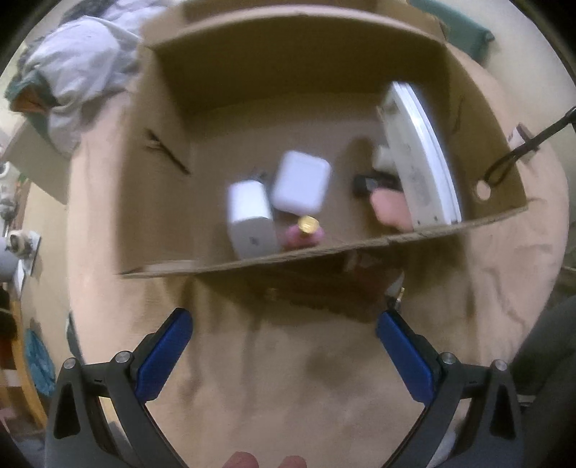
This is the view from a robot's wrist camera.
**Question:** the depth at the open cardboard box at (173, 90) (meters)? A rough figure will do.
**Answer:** Roughly 0.15 meters from the viewpoint.

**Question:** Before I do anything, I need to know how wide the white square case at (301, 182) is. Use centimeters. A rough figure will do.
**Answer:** I'd say 4 centimeters.

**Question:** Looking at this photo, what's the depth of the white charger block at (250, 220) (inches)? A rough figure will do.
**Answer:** The white charger block at (250, 220) sits about 5 inches away.

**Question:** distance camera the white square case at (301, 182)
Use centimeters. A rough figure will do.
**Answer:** Looks like 17 centimeters.

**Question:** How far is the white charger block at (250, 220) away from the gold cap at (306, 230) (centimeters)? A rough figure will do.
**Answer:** 3 centimeters

